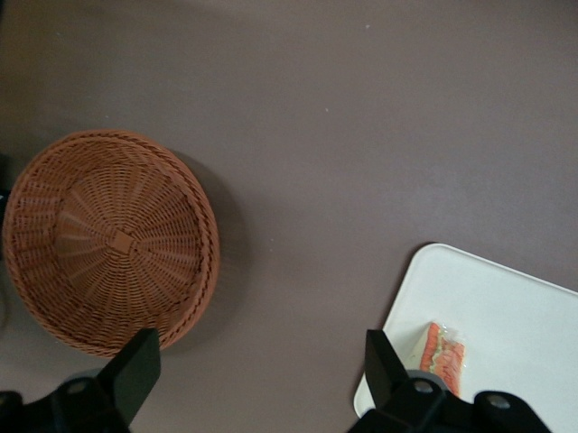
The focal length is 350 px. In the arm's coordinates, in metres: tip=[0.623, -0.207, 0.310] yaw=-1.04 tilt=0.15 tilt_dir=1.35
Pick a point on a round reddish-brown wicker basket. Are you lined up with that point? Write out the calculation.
Round reddish-brown wicker basket: at (109, 234)
Going straight down, the gripper lands at: (306, 245)
Error right in the image ≈ -0.268 m
Error up in the image ≈ 0.018 m
Image right, in the arm's axes = (cos(yaw), sin(yaw)) = (cos(-1.04), sin(-1.04)) = (0.506, -0.862)
Image up, in the arm's axes = (-sin(yaw), cos(yaw)) = (0.862, 0.506)
Move = error right * image right + error up * image up = -0.268 * (0.506, -0.862) + 0.018 * (0.862, 0.506) = (-0.120, 0.240) m
Goal = tip + move = (0.623, -0.207) + (-0.120, 0.240) = (0.503, 0.033) m
Length of the move = sqrt((-0.120)^2 + 0.240^2) = 0.268 m
Lined up (within 0.02 m)? 0.268 >= 0.02, so no
